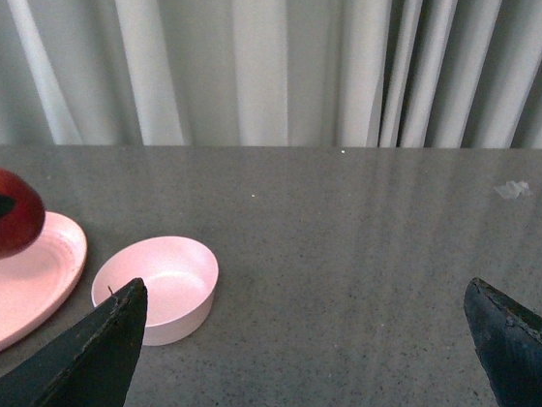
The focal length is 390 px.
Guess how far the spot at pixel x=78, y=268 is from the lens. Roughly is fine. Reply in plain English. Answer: Measured from the camera, the spot at pixel x=78, y=268 is 17 inches away.
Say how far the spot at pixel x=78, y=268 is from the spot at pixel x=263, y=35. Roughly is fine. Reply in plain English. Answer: The spot at pixel x=263, y=35 lies at a distance from the spot at pixel x=78, y=268 of about 17 inches.
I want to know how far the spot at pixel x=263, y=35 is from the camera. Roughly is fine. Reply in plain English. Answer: The range from the camera to the spot at pixel x=263, y=35 is 24 inches.
